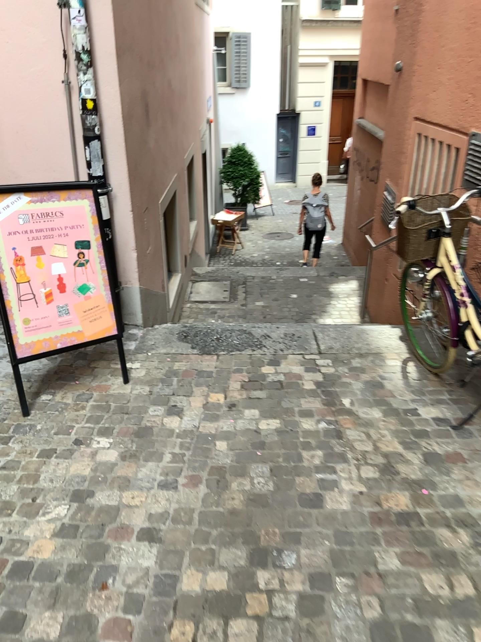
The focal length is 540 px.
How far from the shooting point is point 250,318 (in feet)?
14.9

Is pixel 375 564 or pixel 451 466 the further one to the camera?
pixel 451 466

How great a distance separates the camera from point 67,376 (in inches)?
125

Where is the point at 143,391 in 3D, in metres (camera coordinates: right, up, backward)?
(-0.55, -0.44, -3.04)

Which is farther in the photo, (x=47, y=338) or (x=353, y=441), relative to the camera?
(x=47, y=338)

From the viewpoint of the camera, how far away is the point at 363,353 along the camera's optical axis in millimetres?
3529

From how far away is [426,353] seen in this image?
3.49 meters

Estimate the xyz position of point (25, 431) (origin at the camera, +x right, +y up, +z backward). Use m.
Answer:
(-1.05, -0.57, -2.62)

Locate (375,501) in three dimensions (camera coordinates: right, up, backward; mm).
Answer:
(550, -756, -2162)

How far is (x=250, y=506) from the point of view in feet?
7.04

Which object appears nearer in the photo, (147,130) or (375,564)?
(375,564)

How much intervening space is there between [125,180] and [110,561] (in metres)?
2.33

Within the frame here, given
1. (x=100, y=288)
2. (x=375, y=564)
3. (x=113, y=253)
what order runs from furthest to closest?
(x=113, y=253)
(x=100, y=288)
(x=375, y=564)

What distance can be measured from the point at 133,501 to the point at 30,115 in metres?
2.39

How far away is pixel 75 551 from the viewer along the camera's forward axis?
1.91m

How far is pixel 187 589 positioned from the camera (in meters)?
1.77

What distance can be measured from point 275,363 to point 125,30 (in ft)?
7.52

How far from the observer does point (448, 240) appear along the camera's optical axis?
9.12 ft

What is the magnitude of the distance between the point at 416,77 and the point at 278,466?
336 centimetres

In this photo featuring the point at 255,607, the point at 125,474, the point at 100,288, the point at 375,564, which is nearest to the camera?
the point at 255,607

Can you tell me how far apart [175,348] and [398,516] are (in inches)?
76.8

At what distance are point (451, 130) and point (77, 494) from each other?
10.8ft

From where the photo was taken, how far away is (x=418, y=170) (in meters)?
4.18
